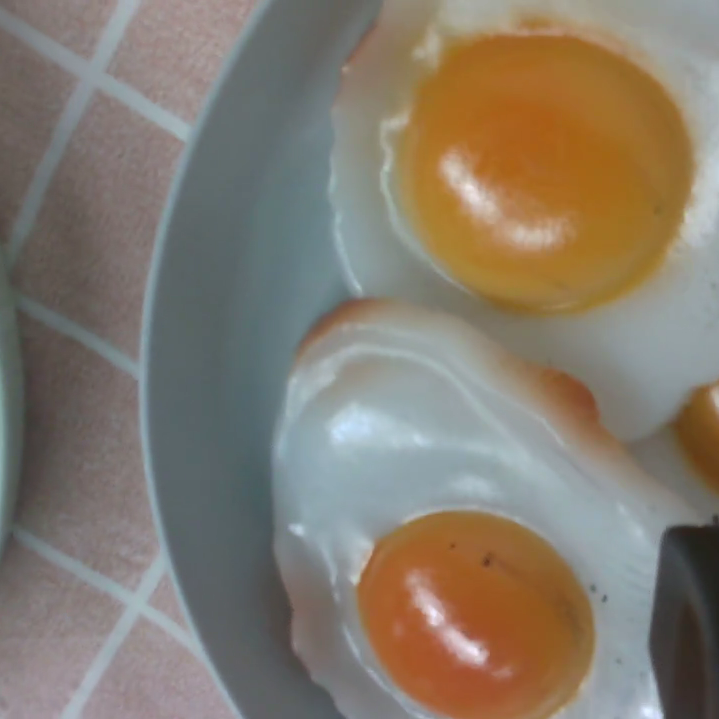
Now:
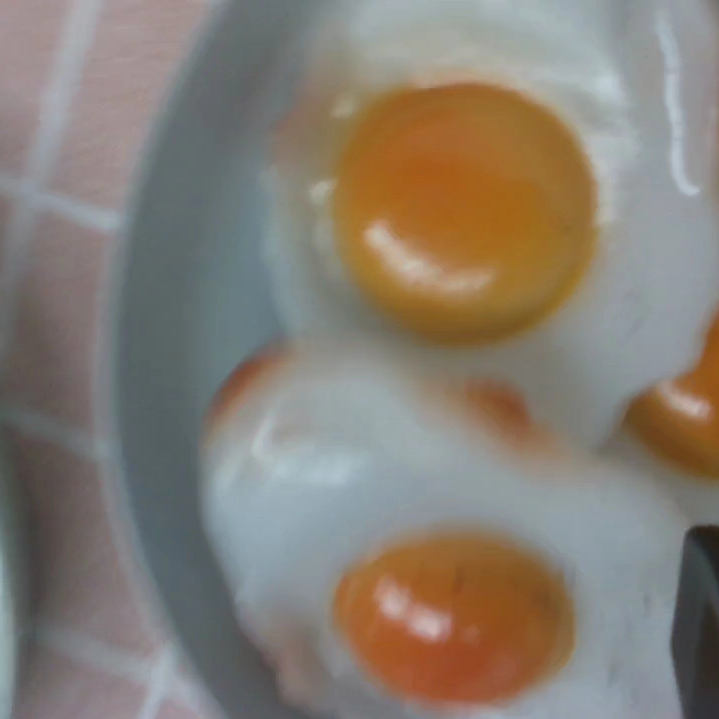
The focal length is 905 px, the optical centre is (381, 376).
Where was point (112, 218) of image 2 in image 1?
[172, 117]
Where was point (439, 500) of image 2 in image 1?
[483, 463]
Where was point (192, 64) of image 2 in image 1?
out of view
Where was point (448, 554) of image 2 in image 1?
[482, 520]
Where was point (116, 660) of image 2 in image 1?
[95, 575]
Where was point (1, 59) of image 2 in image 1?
out of view
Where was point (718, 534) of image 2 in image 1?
on the gripper
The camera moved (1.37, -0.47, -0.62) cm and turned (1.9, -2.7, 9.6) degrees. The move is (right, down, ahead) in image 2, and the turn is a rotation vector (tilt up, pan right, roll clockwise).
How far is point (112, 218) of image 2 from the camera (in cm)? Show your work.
Same point in image 1: (172, 117)
Lens distortion: small
Corrected for the turn = (172, 117) rotated by (-1.9, 2.7, -9.6) degrees = (181, 186)
Parallax in x = 181 − 112 = 69 px
Pixels from centre = 181 − 381 = -200 px
Depth = (focal length × move right − pixels from centre × move ahead) ÷ parallax = (905 × 1.37 − (-200) × (-0.62)) ÷ 69 = (1239.85 − 124) ÷ 69 = 1115.85 ÷ 69 = 16.2 cm
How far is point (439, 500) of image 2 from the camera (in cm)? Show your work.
Same point in image 1: (483, 463)
Lens distortion: small
Corrected for the turn = (483, 463) rotated by (-1.9, 2.7, -9.6) degrees = (542, 472)
Parallax in x = 542 − 439 = 103 px
Pixels from centre = 542 − 381 = 161 px
Depth = (focal length × move right − pixels from centre × move ahead) ÷ parallax = (905 × 1.37 − 161 × (-0.62)) ÷ 103 = (1239.85 − (-99.82)) ÷ 103 = 1339.67 ÷ 103 = 13.0 cm
